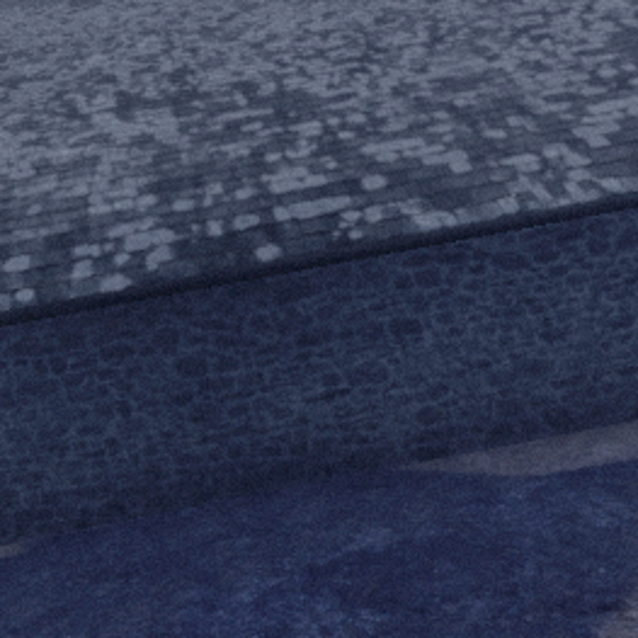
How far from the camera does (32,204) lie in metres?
10.7

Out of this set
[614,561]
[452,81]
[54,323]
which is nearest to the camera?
[614,561]

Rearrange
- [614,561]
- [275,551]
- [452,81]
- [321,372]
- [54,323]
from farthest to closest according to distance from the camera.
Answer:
1. [452,81]
2. [321,372]
3. [54,323]
4. [275,551]
5. [614,561]

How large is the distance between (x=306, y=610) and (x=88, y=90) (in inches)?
342

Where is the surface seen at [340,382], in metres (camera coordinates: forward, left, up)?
(10.68, -0.22, -0.73)

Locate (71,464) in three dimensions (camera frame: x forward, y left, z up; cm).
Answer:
(1018, 320, -181)

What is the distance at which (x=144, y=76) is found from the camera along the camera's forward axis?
1272 centimetres

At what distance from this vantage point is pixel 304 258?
399 inches

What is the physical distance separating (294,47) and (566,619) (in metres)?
9.50

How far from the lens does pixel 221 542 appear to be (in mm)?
9521

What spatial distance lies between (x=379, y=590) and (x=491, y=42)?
9.13 m

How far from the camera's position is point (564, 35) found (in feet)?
43.6

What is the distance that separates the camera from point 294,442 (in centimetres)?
1069

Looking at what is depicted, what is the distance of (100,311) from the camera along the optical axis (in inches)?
392

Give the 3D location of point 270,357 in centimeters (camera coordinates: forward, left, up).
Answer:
(1046, 67, -44)

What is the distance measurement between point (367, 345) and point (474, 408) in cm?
161

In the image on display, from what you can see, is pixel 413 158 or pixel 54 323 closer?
pixel 54 323

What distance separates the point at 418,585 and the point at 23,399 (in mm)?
5138

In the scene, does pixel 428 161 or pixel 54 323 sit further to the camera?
pixel 428 161

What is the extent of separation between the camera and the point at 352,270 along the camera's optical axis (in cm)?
1049

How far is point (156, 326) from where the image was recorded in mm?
10112

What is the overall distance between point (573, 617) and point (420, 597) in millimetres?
1263

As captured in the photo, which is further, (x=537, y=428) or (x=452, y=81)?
(x=452, y=81)
